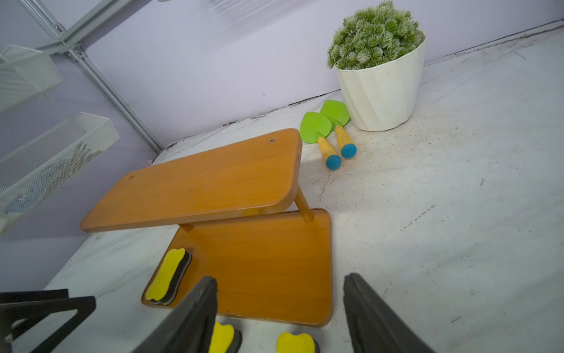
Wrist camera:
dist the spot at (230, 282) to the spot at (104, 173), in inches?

approximately 27 in

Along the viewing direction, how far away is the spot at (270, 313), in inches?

approximately 9 in

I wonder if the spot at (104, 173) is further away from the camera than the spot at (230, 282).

yes

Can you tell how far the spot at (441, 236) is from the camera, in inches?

approximately 9 in

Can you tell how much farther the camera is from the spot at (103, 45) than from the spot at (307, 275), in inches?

approximately 14 in

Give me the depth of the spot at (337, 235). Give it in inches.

approximately 11 in

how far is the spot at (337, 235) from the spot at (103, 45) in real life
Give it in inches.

approximately 33 in

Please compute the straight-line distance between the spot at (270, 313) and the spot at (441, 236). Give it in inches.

approximately 8 in

